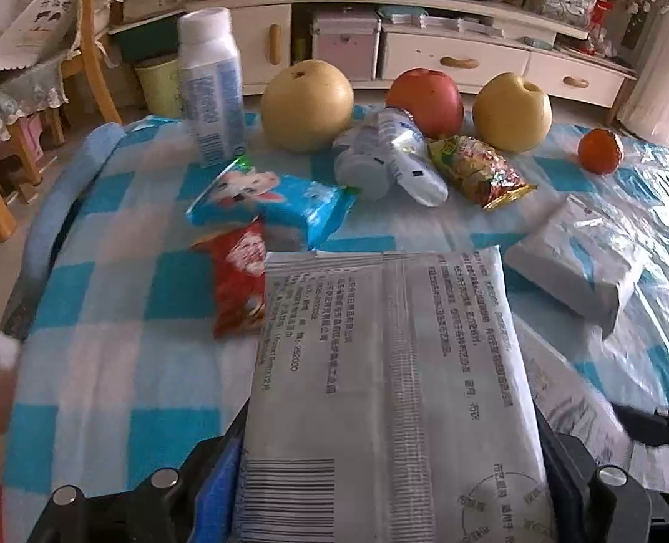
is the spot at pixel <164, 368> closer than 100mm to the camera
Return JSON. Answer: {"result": false}
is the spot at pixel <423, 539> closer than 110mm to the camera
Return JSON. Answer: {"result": true}
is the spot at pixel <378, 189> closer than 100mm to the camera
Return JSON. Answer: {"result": false}
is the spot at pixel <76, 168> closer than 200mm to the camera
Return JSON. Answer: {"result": false}
